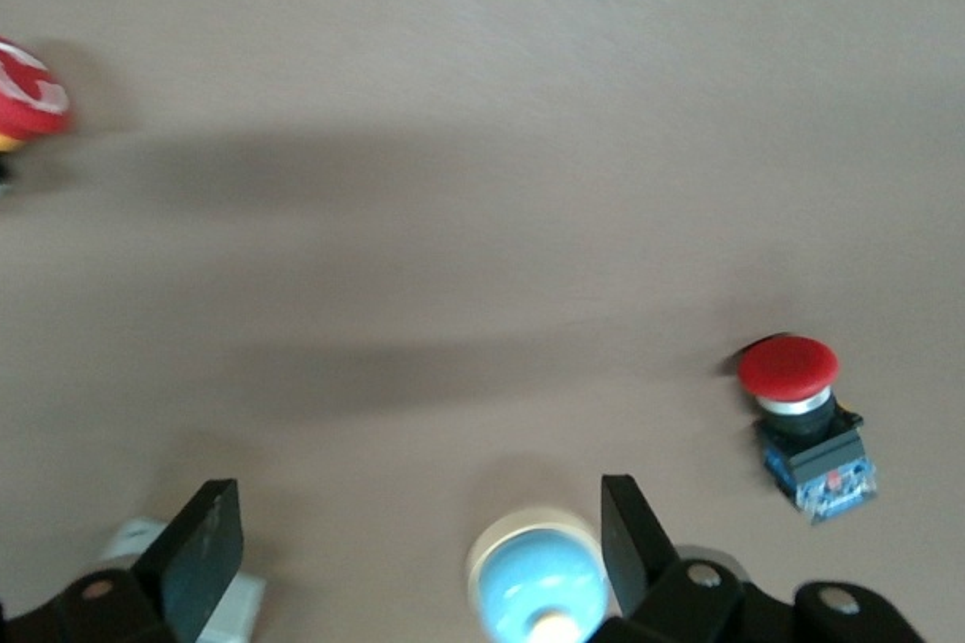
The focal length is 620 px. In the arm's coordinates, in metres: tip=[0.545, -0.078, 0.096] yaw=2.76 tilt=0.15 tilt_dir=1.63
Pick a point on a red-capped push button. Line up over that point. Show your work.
Red-capped push button: pixel (0, 80)
Spot straight below the gripper: (416, 345)
Gap right in the image ≈ -0.131 m
Gap up in the image ≈ 0.108 m
Image right, in the arm's axes = (cos(yaw), sin(yaw)) = (cos(2.76), sin(2.76)) = (-0.928, 0.372)
Image up, in the arm's axes = (-sin(yaw), cos(yaw)) = (-0.372, -0.928)
Move = gap right * image right + gap up * image up = -0.131 * (-0.928, 0.372) + 0.108 * (-0.372, -0.928) = (0.081, -0.149) m
Goal = tip + move = (0.545, -0.078) + (0.081, -0.149) = (0.626, -0.227) m
Length of the move = sqrt(0.081^2 + (-0.149)^2) = 0.170 m
Already lined up (within 0.02 m)? 0.170 >= 0.02, so no
